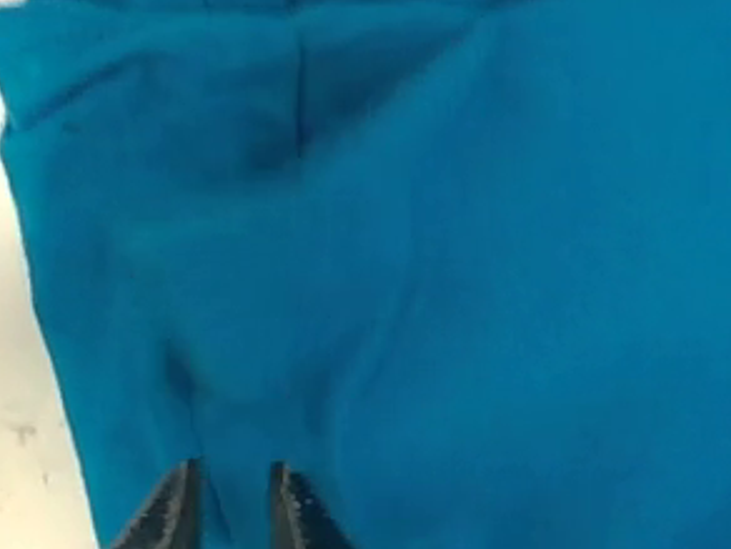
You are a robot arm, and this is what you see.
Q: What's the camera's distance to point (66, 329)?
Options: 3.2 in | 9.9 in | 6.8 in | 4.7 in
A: 6.8 in
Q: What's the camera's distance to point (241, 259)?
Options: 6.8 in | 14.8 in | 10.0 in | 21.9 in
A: 6.8 in
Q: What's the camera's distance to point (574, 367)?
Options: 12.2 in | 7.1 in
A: 7.1 in
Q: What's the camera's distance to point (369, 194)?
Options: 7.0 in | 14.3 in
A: 7.0 in
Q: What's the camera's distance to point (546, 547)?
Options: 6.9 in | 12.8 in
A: 6.9 in
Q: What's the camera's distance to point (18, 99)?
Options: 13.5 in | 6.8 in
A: 6.8 in
